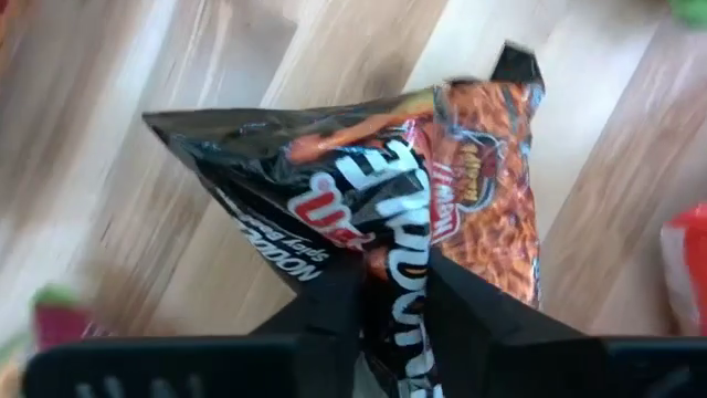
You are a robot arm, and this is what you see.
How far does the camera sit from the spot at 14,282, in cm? approx. 11.7 centimetres
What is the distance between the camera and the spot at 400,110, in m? approx. 0.089 metres
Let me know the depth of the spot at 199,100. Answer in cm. approx. 11.7 centimetres
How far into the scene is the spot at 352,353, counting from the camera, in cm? approx. 7.8 centimetres
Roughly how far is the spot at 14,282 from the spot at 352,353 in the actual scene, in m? approx. 0.119 metres
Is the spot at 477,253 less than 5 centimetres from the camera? no
